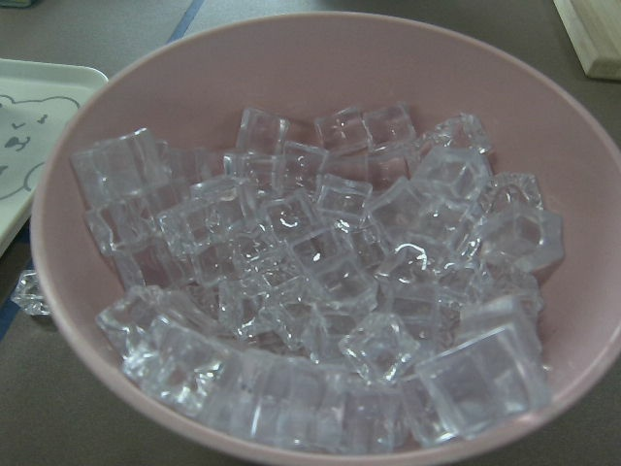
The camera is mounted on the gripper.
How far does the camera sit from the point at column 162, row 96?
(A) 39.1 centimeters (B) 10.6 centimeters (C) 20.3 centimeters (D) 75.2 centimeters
C
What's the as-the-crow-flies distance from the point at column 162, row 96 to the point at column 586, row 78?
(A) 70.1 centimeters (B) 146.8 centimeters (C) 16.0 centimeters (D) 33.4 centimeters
D
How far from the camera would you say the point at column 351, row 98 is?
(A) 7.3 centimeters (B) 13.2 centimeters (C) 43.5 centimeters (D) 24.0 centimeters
D
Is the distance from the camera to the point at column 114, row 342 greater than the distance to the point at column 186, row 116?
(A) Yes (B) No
B
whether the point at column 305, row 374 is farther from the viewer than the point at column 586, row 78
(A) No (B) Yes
A
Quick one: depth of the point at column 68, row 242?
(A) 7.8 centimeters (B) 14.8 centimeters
B
